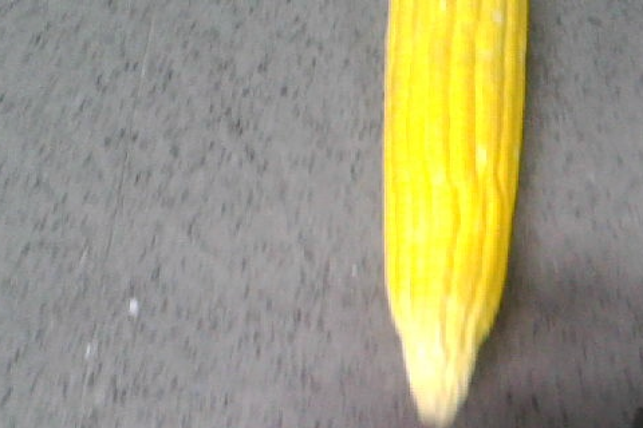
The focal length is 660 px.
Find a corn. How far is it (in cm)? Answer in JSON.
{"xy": [454, 76], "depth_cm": 22.0}
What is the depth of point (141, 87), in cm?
27.2
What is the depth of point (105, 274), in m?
0.252
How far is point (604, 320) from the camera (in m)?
0.245
